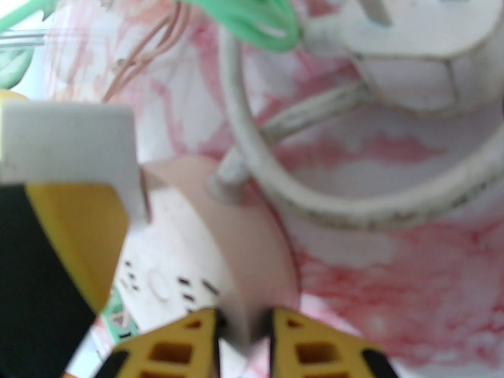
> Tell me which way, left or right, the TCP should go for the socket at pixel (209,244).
left
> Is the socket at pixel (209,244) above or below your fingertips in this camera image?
above
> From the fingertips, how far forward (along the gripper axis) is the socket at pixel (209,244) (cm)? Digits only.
1.2
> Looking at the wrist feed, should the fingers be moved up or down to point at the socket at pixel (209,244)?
up
